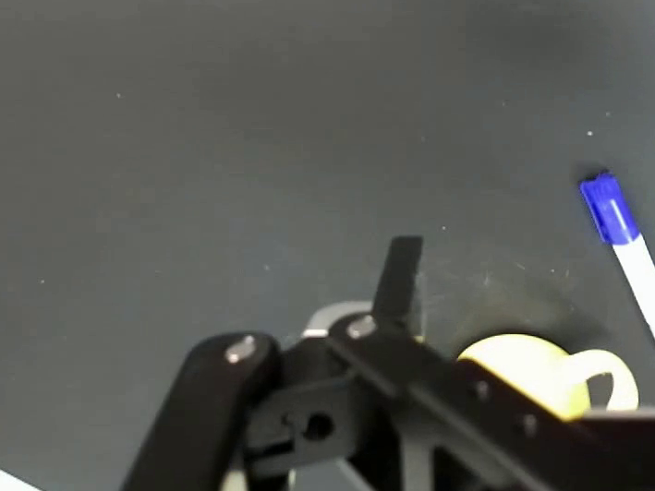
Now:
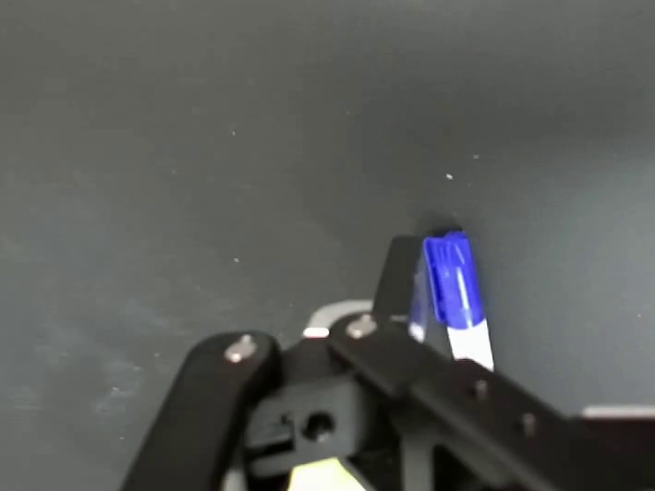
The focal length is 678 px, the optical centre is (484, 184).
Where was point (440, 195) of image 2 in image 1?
[587, 147]
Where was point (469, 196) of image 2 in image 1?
[610, 143]
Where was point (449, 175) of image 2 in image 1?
[591, 131]
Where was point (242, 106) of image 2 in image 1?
[427, 116]
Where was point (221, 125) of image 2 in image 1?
[415, 134]
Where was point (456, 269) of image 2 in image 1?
[611, 202]
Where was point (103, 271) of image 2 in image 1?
[354, 254]
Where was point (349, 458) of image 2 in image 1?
on the gripper
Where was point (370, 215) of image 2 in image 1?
[537, 173]
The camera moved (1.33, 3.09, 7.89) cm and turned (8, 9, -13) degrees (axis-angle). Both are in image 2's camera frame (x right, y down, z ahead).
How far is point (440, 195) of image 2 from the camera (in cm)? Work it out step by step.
Same point in image 1: (587, 147)
Lens distortion: small
Corrected for the turn = (587, 147) rotated by (-8, -9, 13) degrees = (476, 253)
Parallax in y = 253 - 195 = 58 px
Pixels from centre = 253 - 184 = 69 px
Depth = (focal length · move down - pixels from centre · move ahead) / parallax = (678 · 3.09 - 69 · 7.89) / 58 = (2095.02 - 544.41) / 58 = 1550.61 / 58 = 26.7 cm
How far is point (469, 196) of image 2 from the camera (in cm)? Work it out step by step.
Same point in image 1: (610, 143)
Lens distortion: small
Corrected for the turn = (610, 143) rotated by (-8, -9, 13) degrees = (498, 254)
Parallax in y = 254 - 196 = 58 px
Pixels from centre = 254 - 184 = 70 px
Depth = (focal length · move down - pixels from centre · move ahead) / parallax = (678 · 3.09 - 70 · 7.89) / 58 = (2095.02 - 552.3) / 58 = 1542.72 / 58 = 26.6 cm
